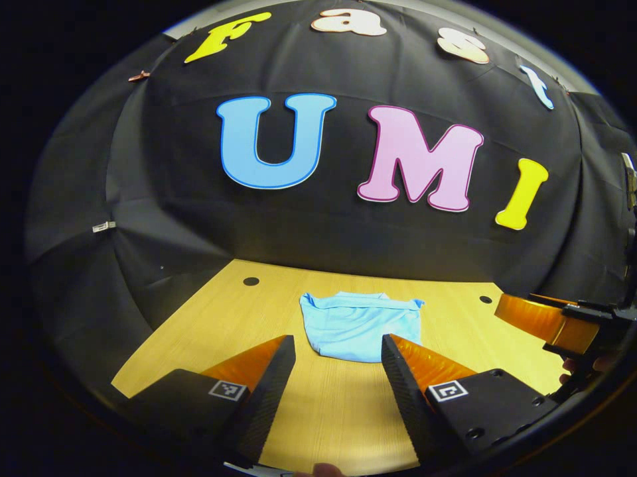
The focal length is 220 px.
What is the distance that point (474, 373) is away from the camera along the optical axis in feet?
0.213

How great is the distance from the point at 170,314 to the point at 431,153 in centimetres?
111.4

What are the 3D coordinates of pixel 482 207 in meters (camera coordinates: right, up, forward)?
(0.511, 0.117, 0.514)

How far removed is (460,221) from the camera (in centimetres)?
55.0

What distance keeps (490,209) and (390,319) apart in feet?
1.664

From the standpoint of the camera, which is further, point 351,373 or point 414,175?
point 414,175

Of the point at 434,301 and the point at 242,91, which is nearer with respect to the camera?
the point at 242,91

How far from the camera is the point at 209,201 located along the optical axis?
0.605 m

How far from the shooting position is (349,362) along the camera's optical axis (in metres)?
0.362

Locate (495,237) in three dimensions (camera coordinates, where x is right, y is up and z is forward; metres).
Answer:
(0.611, 0.007, 0.550)

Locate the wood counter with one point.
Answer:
(327, 411)

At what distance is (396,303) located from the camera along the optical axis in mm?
571

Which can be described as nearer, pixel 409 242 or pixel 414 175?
pixel 414 175

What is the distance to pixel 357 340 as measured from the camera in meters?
0.418

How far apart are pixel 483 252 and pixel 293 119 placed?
780 mm

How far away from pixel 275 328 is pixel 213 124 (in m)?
0.656

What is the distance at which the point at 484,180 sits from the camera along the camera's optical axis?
0.477 meters

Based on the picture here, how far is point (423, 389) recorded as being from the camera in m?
0.067
